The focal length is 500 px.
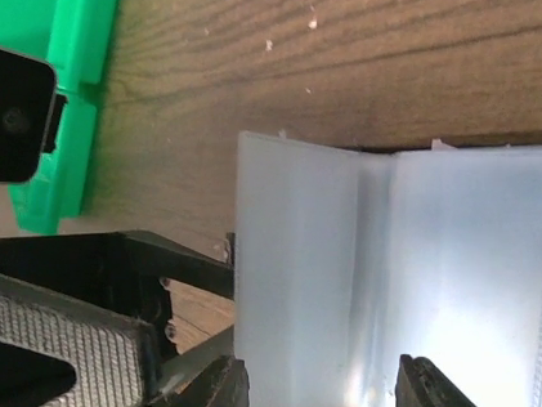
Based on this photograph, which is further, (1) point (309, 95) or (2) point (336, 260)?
(1) point (309, 95)

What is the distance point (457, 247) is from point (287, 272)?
5.2cm

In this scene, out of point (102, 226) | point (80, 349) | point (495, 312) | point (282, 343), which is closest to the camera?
point (80, 349)

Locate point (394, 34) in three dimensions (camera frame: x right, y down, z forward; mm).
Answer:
(47, -64, 187)

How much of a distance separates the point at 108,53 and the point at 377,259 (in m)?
0.349

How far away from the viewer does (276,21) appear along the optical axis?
249mm

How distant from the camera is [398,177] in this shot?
0.166m

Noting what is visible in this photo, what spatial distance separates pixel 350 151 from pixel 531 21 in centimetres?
7.2

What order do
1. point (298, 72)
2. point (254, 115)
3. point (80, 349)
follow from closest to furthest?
point (80, 349)
point (298, 72)
point (254, 115)

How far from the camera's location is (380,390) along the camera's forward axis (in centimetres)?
16.9

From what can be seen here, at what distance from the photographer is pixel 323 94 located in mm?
217

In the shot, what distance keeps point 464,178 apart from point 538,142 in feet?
0.079

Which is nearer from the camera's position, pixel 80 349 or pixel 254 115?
pixel 80 349

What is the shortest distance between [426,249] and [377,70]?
77 mm

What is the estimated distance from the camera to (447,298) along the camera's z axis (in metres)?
0.146

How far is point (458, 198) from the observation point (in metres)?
0.145

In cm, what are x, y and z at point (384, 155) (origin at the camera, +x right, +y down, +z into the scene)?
(4.1, -1.8, 18.0)

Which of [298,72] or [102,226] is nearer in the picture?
[298,72]

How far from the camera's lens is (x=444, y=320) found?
0.147 meters

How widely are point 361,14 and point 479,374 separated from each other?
5.62 inches

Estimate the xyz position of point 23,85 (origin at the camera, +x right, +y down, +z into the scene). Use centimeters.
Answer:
(-7.9, -3.8, 16.9)

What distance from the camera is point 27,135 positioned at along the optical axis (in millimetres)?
174

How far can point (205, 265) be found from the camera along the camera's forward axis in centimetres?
17.4
